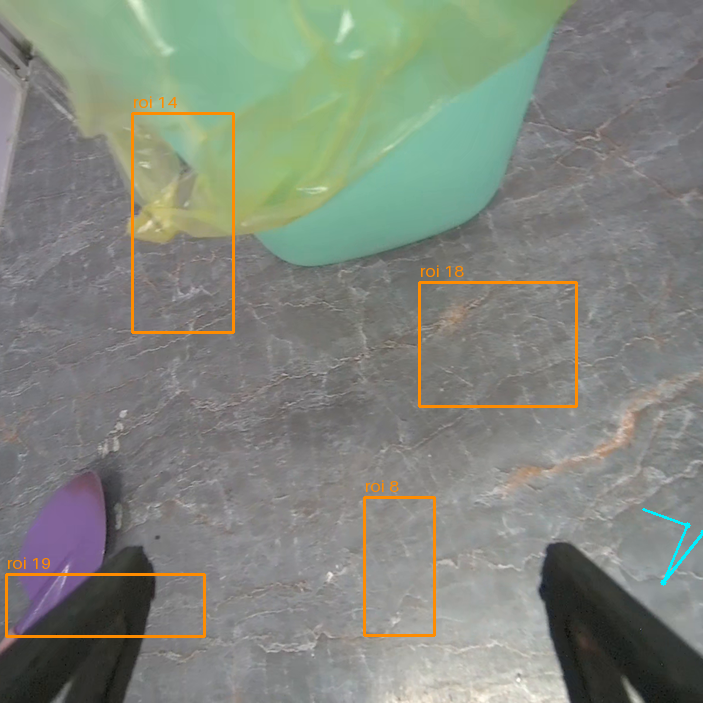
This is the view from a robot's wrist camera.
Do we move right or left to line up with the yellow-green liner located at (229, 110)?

Going by the photo, left.

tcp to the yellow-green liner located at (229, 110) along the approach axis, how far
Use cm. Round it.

6 centimetres ahead.

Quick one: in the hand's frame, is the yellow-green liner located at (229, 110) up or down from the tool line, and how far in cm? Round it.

Moving 9 centimetres up aligns it.

